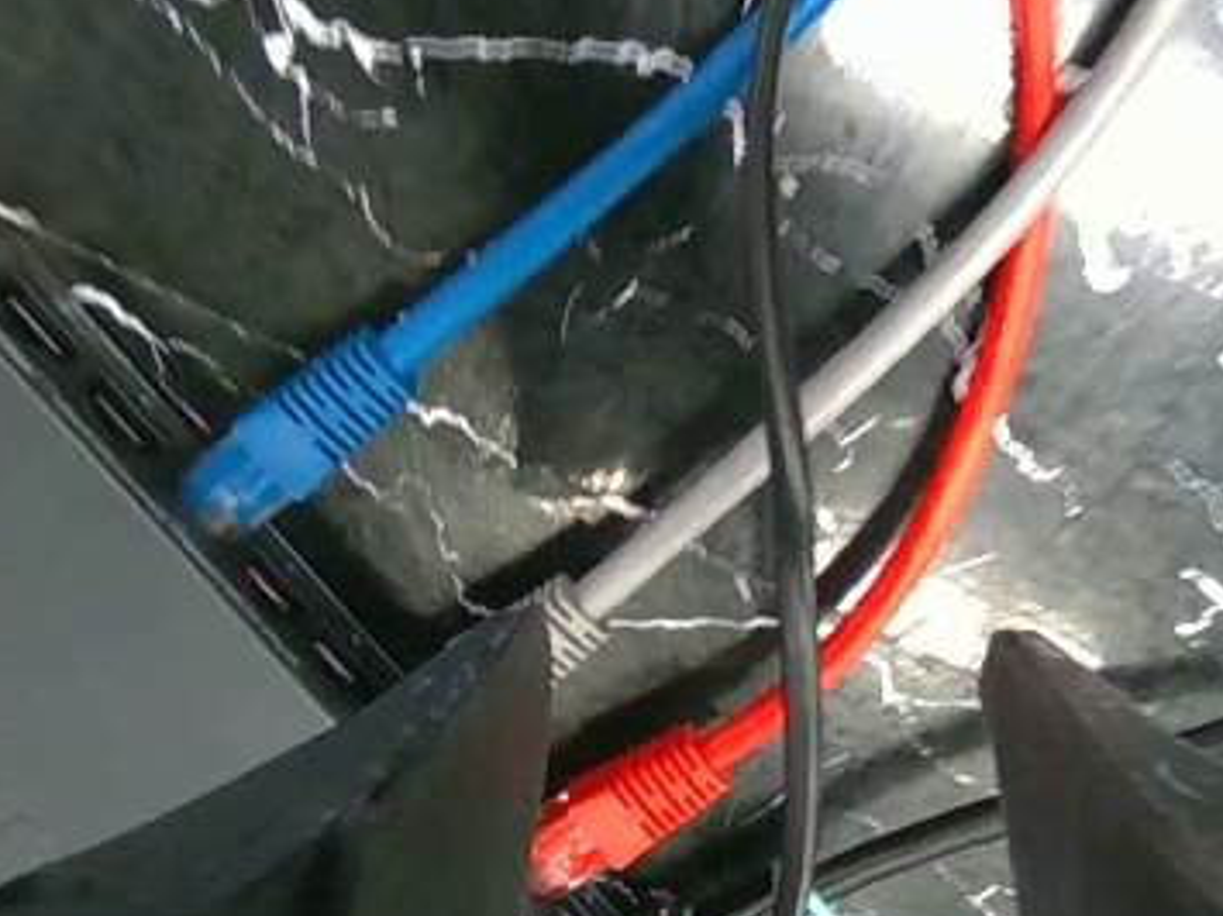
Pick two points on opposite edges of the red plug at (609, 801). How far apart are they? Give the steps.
True span ≈ 1.4 cm
Edges: (592, 774), (643, 851)
Span in pixels = √((643 − 592)² + (851 − 774)²) = 92 px
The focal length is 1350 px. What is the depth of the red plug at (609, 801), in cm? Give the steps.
Depth = focal length × true span / span in pixels = 1350 × 1.4 / 92 = 20.5 cm
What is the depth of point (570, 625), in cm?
20.1
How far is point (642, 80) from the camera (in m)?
0.180
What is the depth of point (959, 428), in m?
0.195
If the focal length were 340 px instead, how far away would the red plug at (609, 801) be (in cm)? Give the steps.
Depth = focal length × true span / span in pixels = 340 × 1.4 / 92 = 5.2 cm
